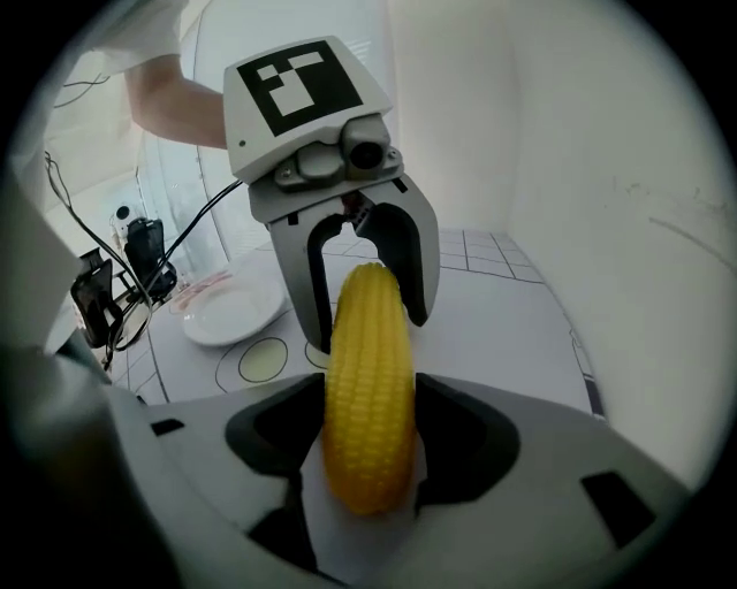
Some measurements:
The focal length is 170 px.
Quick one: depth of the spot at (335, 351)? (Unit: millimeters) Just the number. 94
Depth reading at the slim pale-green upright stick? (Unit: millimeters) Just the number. Can't see any slim pale-green upright stick.
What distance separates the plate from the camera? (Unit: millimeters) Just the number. 174
